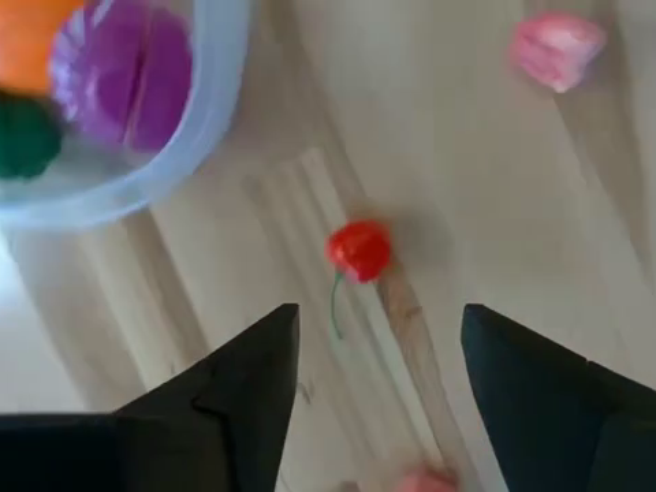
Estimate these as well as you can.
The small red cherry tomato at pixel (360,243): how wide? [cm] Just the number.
2.5
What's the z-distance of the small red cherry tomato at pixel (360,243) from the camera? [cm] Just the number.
17.4
